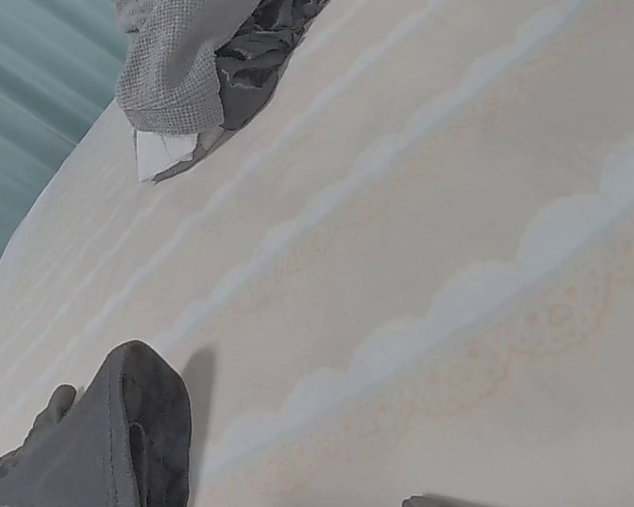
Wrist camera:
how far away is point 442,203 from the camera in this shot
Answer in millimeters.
approx. 142mm

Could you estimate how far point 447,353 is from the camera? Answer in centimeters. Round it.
approx. 11cm

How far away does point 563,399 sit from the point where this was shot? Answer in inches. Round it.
approx. 3in

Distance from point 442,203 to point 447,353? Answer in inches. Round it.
approx. 2in

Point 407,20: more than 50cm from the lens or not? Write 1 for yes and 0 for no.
0

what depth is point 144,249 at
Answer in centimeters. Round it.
approx. 29cm

